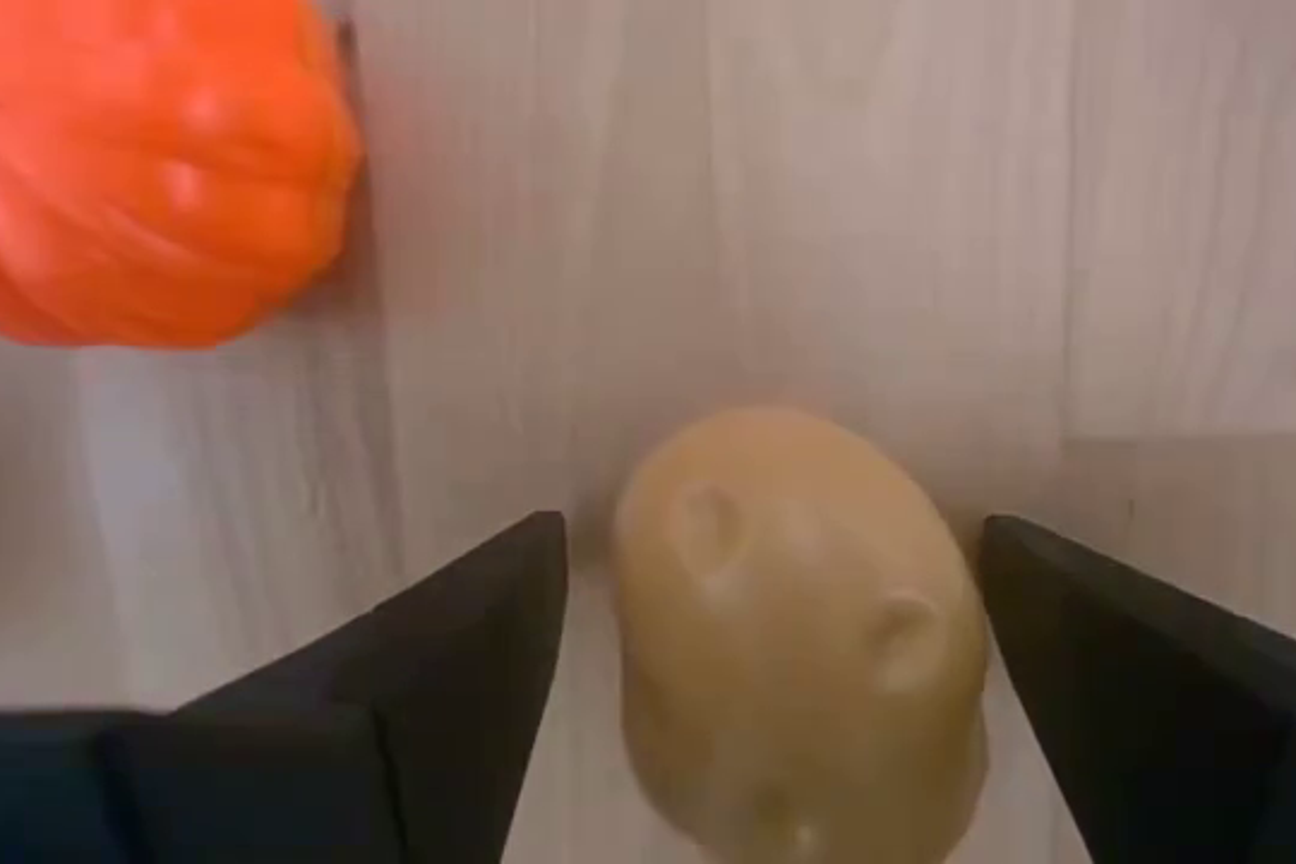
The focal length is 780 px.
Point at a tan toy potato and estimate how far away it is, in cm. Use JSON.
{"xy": [802, 632], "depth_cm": 8.9}
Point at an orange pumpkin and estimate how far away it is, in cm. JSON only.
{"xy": [152, 135], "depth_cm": 7.8}
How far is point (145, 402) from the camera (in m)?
0.120
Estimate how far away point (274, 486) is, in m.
0.121
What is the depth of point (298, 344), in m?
0.117
